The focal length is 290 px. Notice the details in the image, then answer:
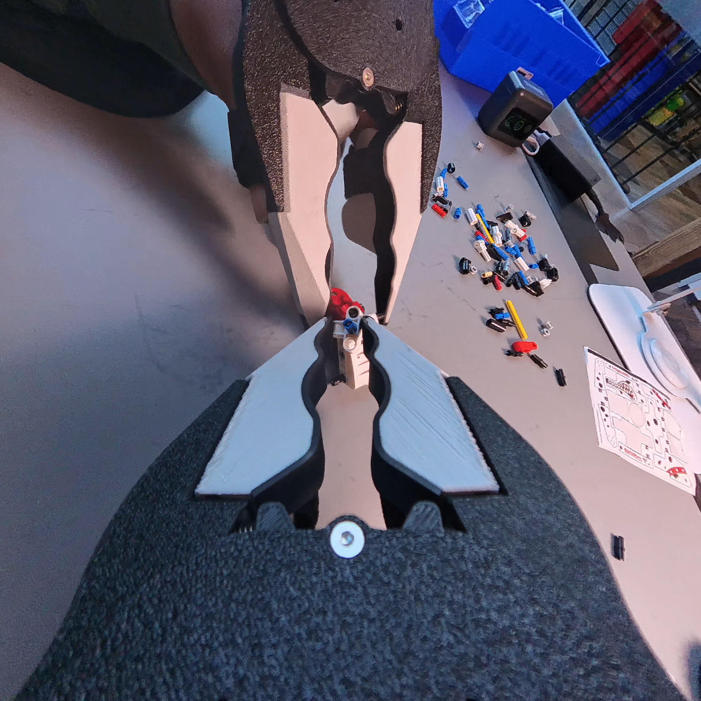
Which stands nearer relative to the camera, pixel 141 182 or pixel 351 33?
pixel 351 33

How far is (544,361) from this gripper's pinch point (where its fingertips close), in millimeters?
217

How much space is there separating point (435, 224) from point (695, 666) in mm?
385

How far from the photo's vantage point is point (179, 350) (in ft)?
0.485

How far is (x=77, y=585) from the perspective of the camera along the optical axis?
10.4cm

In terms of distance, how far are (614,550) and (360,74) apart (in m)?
0.335

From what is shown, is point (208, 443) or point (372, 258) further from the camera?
point (372, 258)

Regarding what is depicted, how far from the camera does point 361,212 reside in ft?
0.579

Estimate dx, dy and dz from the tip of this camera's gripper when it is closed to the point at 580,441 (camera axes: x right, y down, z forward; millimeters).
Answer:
(194, 91, 96)

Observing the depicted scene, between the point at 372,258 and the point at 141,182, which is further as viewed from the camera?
the point at 372,258

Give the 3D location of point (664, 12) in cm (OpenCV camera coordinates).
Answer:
(325.8, -350.0, 305.0)

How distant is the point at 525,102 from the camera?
1.253ft

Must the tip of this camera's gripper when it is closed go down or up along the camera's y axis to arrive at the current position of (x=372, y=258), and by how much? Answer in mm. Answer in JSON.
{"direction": "up", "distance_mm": 57}

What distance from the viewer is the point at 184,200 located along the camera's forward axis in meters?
0.181

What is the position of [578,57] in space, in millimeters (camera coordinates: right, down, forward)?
(366, -471, 472)

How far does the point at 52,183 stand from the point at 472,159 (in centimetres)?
40.9

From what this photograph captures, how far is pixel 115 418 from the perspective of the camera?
5.00 inches

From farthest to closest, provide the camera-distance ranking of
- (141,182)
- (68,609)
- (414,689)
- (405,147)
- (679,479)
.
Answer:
(679,479)
(141,182)
(405,147)
(68,609)
(414,689)

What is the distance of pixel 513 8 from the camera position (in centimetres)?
38.4

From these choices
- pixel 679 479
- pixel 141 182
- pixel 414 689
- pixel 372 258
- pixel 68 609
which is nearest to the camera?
pixel 414 689

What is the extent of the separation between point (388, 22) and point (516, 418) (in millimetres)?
242

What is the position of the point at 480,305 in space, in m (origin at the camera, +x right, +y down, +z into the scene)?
(0.117, -0.041, 0.264)

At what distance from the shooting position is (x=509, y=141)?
1.423ft

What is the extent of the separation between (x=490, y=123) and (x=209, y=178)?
0.410 m

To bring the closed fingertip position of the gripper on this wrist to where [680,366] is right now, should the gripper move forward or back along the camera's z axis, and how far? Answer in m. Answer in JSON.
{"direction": "forward", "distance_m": 0.210}

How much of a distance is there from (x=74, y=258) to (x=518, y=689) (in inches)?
8.21

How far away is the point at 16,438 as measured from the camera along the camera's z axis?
112 millimetres
